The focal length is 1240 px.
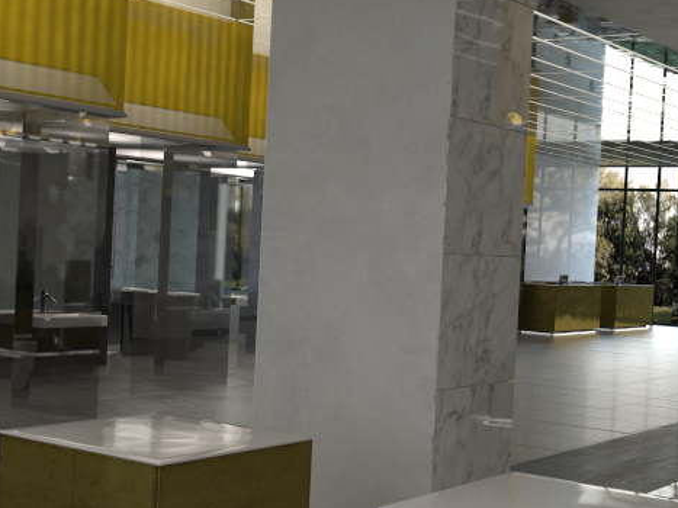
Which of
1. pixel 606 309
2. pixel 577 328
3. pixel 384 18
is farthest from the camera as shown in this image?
pixel 606 309

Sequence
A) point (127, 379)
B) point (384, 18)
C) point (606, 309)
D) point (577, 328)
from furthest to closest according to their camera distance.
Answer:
point (606, 309)
point (577, 328)
point (127, 379)
point (384, 18)

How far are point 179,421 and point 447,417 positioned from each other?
87.4 inches

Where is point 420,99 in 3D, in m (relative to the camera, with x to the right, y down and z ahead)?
(0.57, -1.14, 9.37)

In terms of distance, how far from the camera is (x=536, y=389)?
22764 millimetres

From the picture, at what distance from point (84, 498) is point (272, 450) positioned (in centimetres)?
123

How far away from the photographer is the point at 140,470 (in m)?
6.73

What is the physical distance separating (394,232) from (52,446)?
340cm

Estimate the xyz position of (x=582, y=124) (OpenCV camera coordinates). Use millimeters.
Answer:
(6294, -3425, 34259)

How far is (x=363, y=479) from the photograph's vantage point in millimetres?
9549

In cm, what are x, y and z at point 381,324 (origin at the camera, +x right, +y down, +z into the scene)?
(29, 53, 950)

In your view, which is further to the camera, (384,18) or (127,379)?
(127,379)

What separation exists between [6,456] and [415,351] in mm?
3321

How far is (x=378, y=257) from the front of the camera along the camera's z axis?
9519 millimetres

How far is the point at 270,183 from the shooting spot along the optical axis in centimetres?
1005

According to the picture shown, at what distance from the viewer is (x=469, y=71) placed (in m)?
9.48

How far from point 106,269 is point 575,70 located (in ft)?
31.7

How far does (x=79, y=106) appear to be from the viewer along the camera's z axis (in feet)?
48.0

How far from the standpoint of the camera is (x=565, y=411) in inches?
781

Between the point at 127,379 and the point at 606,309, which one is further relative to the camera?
the point at 606,309

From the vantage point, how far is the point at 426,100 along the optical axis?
9.34 meters

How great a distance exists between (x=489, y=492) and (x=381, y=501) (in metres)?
3.02
